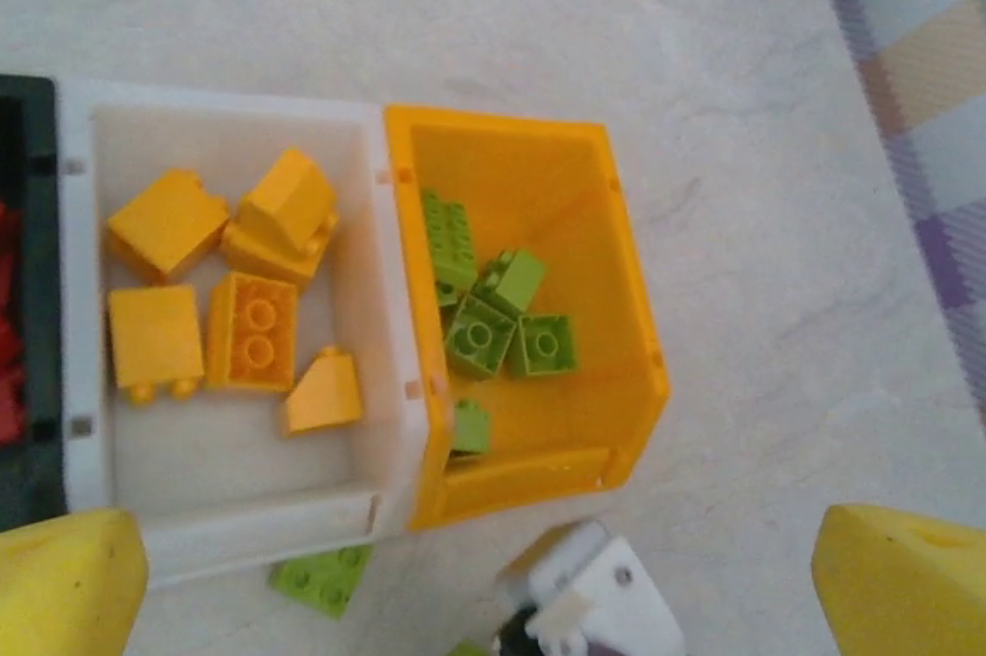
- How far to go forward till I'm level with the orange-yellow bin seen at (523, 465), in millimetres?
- 171 millimetres
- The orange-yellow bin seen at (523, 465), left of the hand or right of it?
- right
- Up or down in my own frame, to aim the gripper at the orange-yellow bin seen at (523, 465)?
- down
